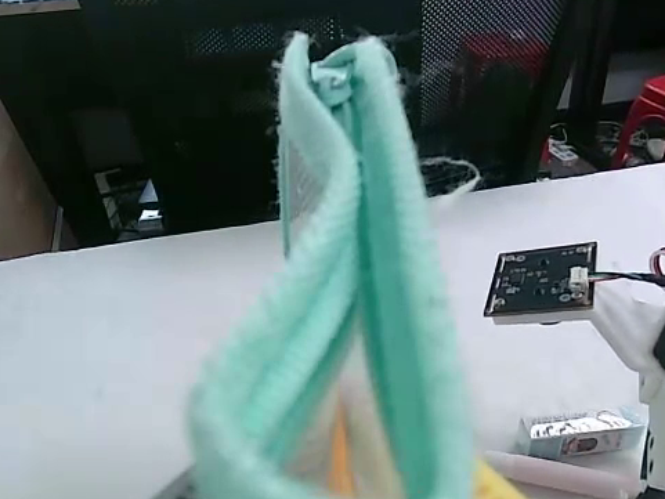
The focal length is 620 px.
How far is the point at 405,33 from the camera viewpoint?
54.5cm

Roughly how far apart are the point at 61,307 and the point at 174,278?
75 millimetres

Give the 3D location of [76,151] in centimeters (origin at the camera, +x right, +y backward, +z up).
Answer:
(-60.3, -153.6, 23.1)

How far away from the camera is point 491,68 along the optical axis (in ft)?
1.971

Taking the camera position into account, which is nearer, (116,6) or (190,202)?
(116,6)

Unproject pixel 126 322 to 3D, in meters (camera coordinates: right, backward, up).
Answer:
(-0.134, -0.415, -0.048)

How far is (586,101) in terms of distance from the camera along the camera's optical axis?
2.096m

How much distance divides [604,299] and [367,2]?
360 mm

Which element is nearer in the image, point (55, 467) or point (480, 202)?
point (55, 467)

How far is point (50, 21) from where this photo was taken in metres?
1.407

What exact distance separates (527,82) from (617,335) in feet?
1.505

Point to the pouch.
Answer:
[347, 357]

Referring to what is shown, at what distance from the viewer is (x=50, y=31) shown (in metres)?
1.416

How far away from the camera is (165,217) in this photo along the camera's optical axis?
71.4 centimetres

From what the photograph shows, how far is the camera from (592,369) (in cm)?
34.4

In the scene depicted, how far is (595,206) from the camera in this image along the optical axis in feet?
1.625

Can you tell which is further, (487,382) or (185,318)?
(185,318)

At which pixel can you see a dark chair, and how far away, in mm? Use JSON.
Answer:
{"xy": [242, 93], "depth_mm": 578}

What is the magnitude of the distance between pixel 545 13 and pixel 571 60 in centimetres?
7.4
